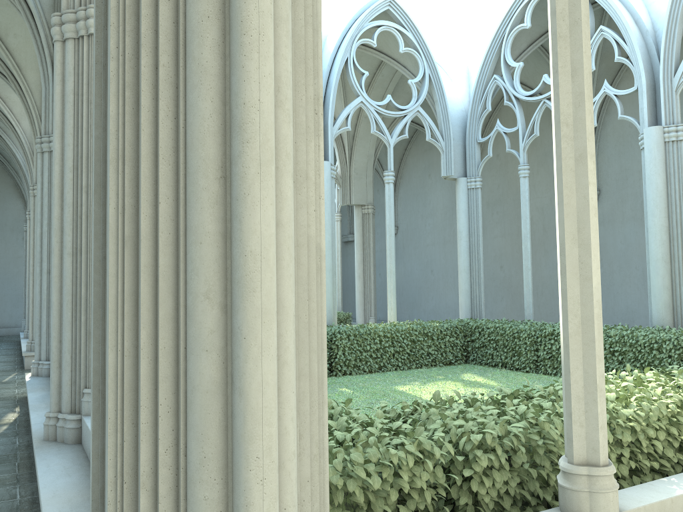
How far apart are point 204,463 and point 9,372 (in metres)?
12.7

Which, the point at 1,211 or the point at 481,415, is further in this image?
the point at 1,211

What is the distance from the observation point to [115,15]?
5.76 ft

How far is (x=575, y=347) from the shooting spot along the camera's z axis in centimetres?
262

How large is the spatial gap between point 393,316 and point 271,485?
10.7 m

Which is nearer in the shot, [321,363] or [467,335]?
[321,363]

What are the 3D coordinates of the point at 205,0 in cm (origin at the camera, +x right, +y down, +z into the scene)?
(-39, -73, 169)

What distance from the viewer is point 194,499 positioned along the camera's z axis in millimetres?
1615

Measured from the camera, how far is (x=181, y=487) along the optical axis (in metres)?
1.64

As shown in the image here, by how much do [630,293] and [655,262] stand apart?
19.0 feet

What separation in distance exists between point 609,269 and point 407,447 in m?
14.0

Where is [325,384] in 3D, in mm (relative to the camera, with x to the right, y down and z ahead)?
(-56, 438, 2018)

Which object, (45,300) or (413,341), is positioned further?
(413,341)

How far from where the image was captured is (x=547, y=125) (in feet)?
55.2

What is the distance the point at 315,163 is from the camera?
2.02m

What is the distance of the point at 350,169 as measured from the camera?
676 inches

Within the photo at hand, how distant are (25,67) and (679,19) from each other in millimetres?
12629

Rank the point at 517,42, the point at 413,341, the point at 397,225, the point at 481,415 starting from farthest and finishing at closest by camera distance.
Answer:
the point at 397,225, the point at 517,42, the point at 413,341, the point at 481,415

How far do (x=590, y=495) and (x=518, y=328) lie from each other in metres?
8.36

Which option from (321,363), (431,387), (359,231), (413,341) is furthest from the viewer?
(359,231)

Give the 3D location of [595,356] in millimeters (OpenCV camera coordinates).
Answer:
(1112, 439, 2585)

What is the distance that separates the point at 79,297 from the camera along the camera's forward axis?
16.4ft

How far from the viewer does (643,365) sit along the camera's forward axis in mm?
8484
